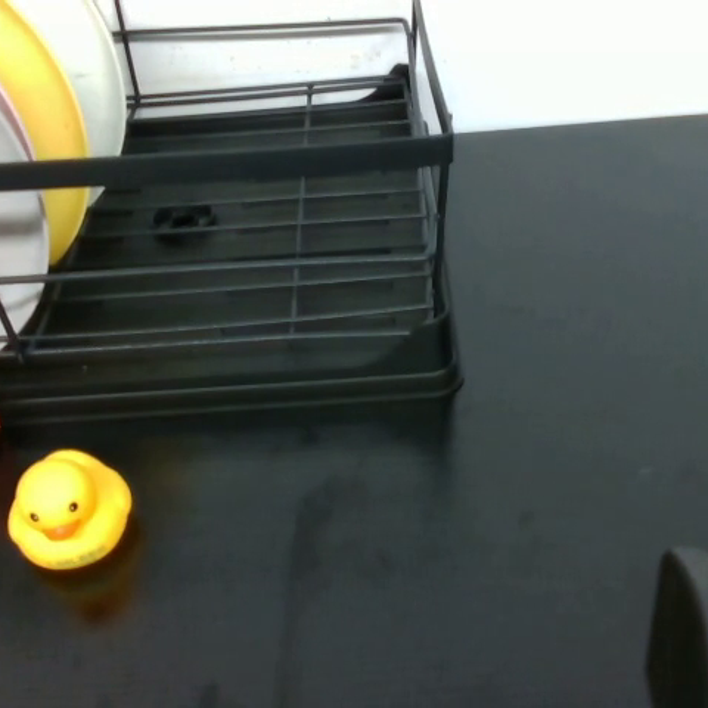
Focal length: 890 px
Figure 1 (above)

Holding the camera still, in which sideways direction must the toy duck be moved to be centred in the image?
Right.

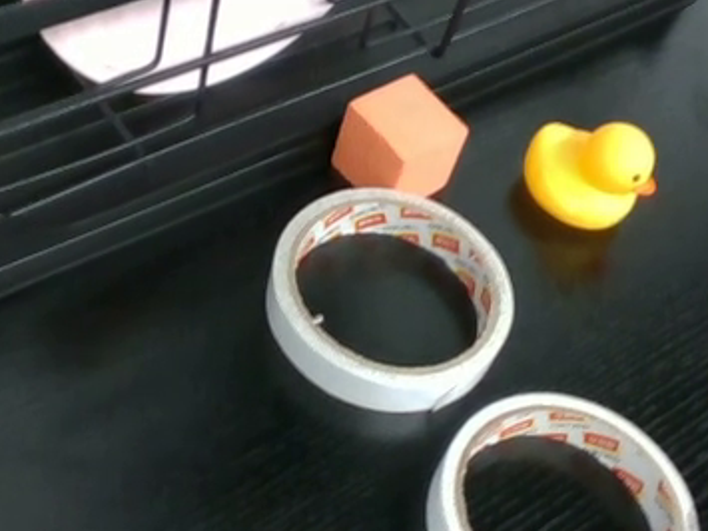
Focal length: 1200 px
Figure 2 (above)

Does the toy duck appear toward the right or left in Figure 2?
Right.

